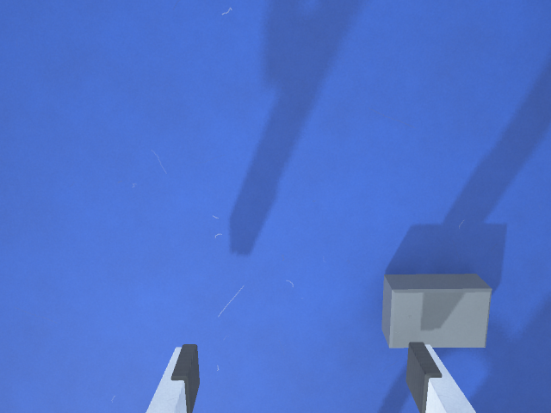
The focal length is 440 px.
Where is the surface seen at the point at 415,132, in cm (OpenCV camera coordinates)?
(5.9, -3.1, 18.7)

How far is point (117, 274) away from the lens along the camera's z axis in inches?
8.12

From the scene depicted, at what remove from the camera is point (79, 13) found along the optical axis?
0.586ft

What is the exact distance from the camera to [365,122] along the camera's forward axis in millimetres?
186

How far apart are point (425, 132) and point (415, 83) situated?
2.1 centimetres

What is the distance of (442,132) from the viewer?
0.187 m

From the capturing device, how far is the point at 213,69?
0.183 m

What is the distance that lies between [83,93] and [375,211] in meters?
0.135

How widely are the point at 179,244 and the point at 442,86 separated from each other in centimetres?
13.2

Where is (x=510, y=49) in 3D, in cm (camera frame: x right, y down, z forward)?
(9.4, -6.3, 17.8)

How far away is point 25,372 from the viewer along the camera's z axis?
0.221 metres

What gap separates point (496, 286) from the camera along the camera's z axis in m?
0.203

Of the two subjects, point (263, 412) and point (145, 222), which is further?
point (263, 412)

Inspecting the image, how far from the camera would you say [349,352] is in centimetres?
21.3

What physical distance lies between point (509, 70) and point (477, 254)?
0.079 metres

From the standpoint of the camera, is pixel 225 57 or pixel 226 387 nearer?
pixel 225 57
